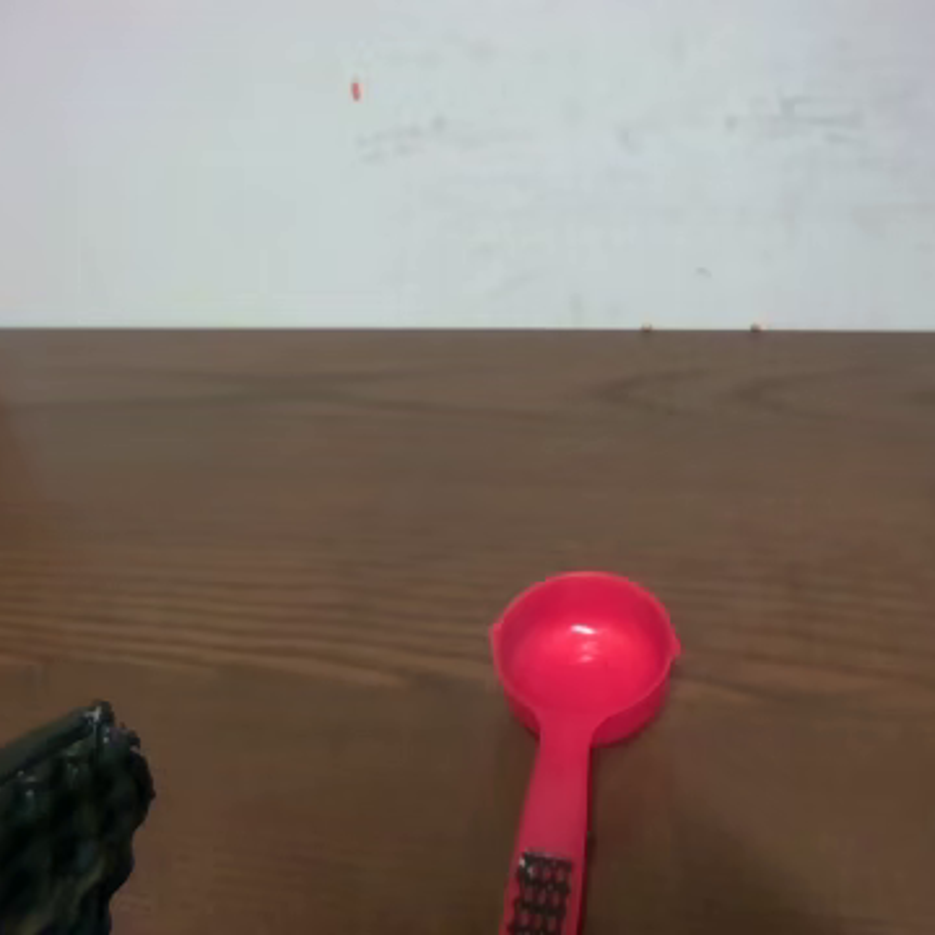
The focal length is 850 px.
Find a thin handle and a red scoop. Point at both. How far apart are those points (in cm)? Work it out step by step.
Thin handle: at (549, 860), depth: about 24.4 cm
Red scoop: at (583, 635), depth: about 31.7 cm
Gap in the image plane: about 5.3 cm
Depth gap = 31.7 - 24.4 = 7.3 cm
Distance = sqrt(gap in the image plane^2 + depth gap^2) = sqrt(5.3^2 + 7.3^2) = 9.0 cm
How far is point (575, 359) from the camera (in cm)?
57.2
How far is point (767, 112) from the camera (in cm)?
53.0
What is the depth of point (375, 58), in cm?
53.8
